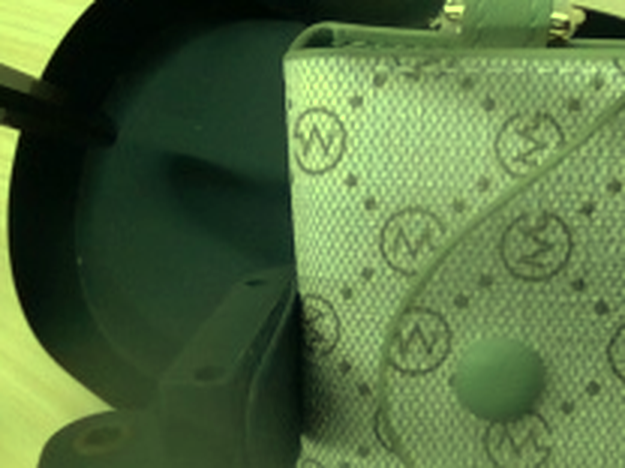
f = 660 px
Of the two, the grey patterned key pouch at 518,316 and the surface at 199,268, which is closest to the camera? grey patterned key pouch at 518,316
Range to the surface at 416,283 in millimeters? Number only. 75
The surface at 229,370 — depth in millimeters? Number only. 70
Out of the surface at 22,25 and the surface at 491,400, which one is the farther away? surface at 22,25
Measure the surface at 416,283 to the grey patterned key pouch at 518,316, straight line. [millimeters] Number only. 12
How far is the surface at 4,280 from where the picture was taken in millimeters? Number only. 346
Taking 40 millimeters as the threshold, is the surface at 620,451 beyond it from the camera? Yep
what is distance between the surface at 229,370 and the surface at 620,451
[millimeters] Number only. 46
